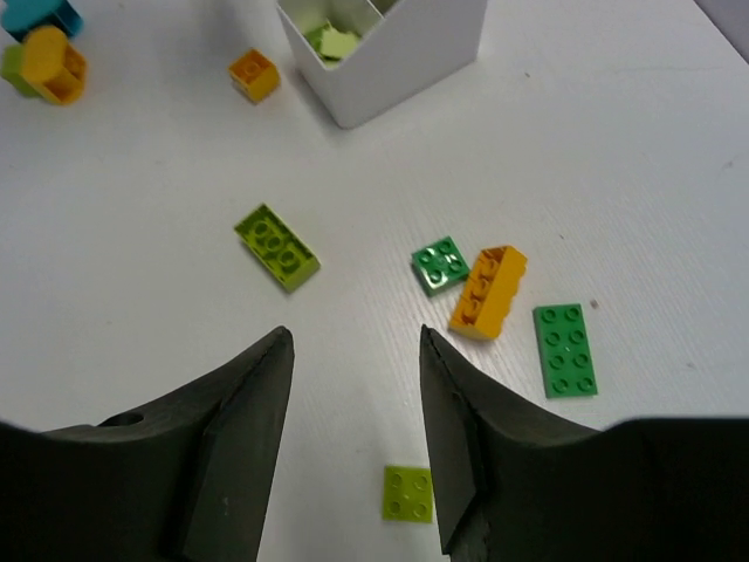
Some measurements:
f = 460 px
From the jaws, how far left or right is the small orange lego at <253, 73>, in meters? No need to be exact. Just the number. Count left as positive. 0.10
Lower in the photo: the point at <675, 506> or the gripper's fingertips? the point at <675, 506>
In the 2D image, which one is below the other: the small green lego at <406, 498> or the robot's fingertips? the small green lego at <406, 498>
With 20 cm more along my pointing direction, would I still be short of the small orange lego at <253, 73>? yes
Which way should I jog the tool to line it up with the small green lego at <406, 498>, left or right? right
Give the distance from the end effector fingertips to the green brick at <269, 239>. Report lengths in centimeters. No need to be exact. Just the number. 22
